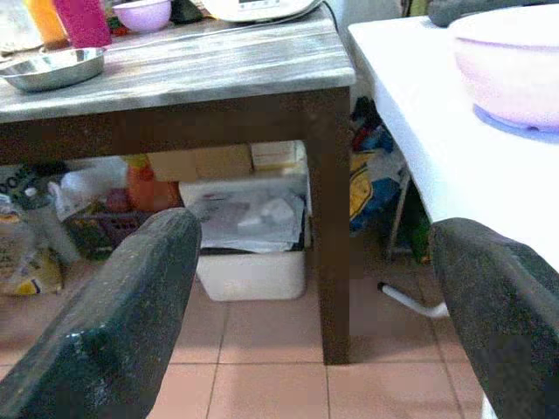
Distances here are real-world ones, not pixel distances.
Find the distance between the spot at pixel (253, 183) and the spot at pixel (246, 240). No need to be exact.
21 cm

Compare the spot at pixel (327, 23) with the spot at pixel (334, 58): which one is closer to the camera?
the spot at pixel (334, 58)

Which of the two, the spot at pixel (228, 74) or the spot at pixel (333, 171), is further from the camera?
the spot at pixel (333, 171)

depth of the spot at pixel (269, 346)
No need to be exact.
95 cm

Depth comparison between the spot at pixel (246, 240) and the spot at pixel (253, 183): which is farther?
the spot at pixel (253, 183)

